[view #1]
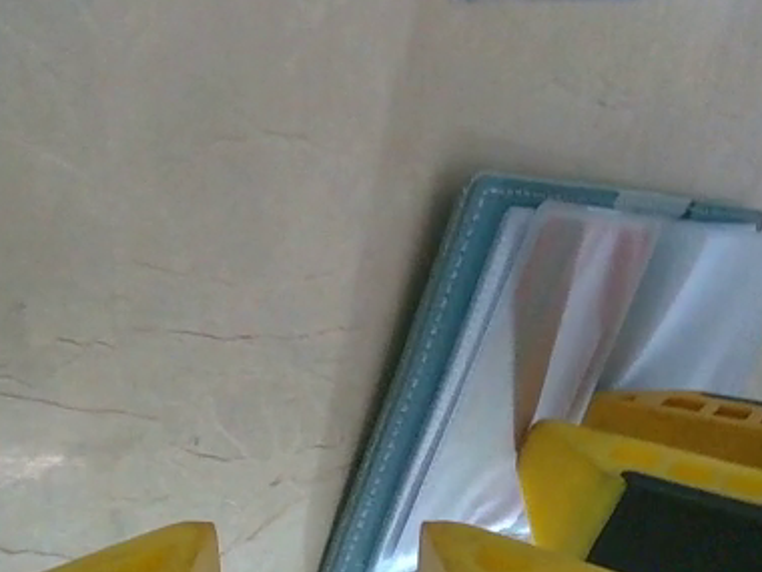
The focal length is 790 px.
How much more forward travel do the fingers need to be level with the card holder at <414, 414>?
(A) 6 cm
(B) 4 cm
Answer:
(A) 6 cm
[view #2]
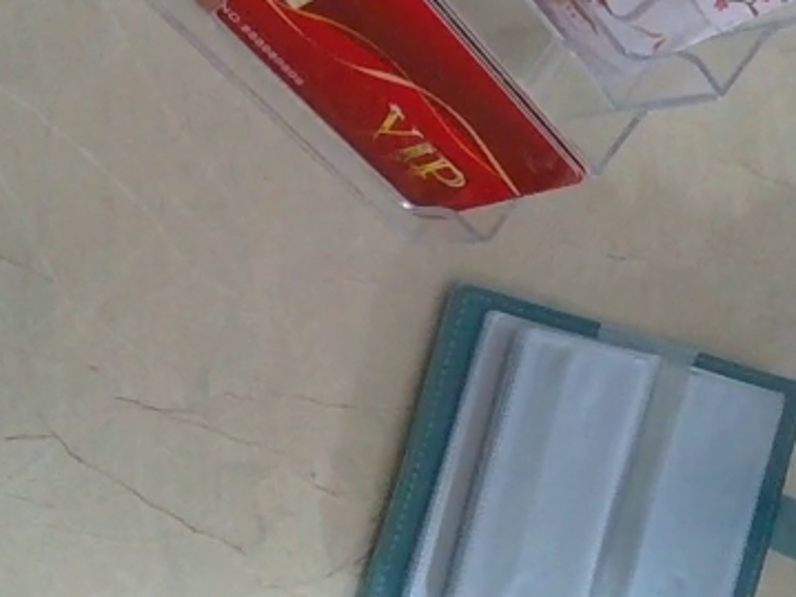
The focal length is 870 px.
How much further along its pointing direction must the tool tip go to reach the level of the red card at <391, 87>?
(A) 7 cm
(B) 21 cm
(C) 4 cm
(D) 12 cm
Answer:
(D) 12 cm
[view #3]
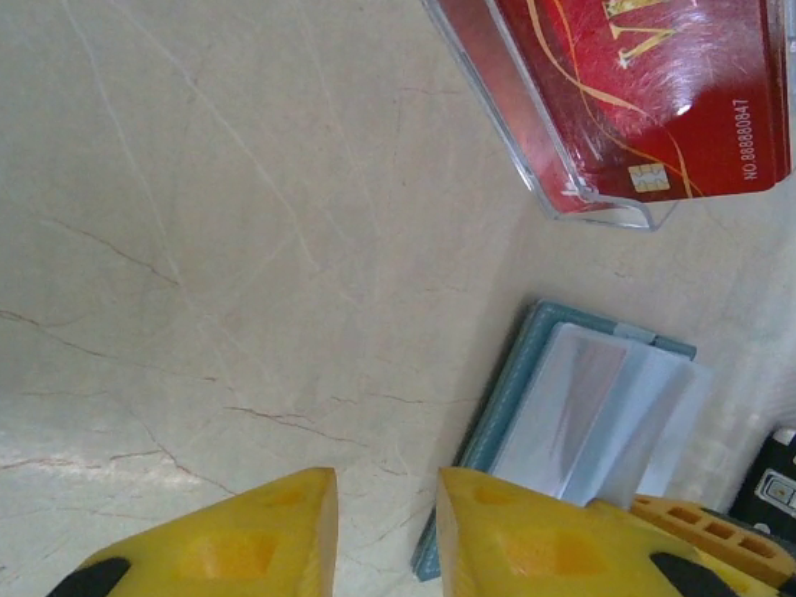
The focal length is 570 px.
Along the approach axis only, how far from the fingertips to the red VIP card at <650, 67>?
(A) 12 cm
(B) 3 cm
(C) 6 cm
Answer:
(C) 6 cm
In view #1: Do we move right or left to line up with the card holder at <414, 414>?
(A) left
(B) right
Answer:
(B) right
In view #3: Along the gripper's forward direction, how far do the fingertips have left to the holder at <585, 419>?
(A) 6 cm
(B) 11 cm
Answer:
(B) 11 cm
